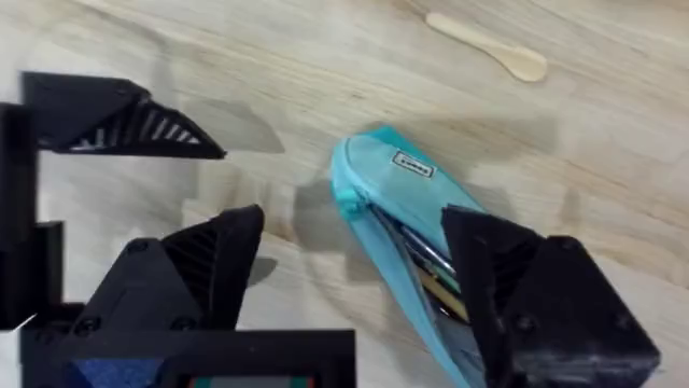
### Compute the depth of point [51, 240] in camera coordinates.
Roughly 9.2 inches

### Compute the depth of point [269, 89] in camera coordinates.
Roughly 14.2 inches

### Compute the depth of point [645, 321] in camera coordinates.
Roughly 13.2 inches

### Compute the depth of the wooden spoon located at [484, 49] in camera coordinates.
Roughly 13.1 inches

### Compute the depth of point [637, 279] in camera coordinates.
Roughly 13.1 inches

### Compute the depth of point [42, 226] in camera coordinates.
Roughly 9.1 inches

